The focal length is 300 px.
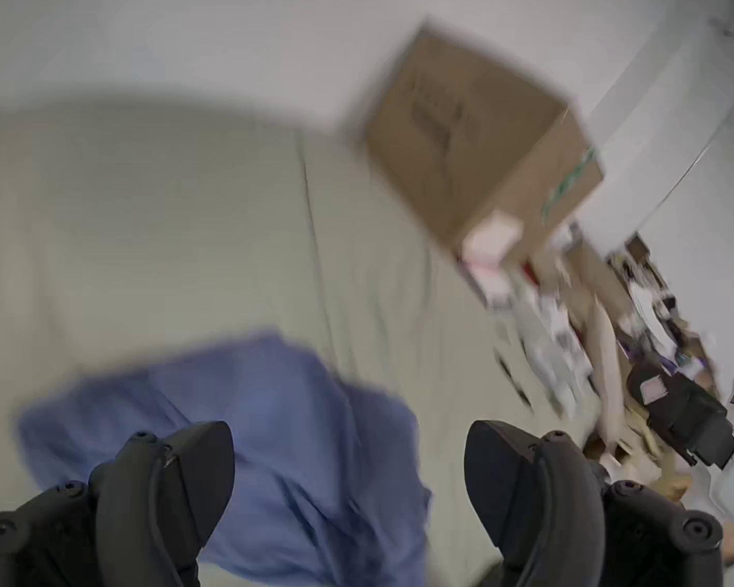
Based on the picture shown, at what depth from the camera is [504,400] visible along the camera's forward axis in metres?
0.617

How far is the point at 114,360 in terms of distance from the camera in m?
0.296

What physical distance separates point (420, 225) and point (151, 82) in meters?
0.934

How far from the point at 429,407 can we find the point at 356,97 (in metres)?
0.956

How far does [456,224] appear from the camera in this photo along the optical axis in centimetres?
81.1

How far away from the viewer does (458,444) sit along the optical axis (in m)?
0.478

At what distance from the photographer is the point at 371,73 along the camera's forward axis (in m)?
0.819

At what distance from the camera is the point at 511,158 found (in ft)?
2.151

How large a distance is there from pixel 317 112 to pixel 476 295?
0.773 m

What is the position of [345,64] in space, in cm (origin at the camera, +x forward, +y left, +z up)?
(76.4, 5.7, 73.1)

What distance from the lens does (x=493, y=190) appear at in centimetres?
70.9

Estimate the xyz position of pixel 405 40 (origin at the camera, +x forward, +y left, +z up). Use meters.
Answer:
(0.760, -0.145, 0.855)

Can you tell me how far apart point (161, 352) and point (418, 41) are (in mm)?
1183

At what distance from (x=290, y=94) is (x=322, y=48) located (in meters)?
0.177

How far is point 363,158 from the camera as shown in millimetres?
1047

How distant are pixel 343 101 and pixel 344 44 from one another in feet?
0.656

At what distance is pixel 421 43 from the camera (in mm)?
808

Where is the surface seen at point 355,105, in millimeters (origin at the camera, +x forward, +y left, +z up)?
(892, 33, 647)
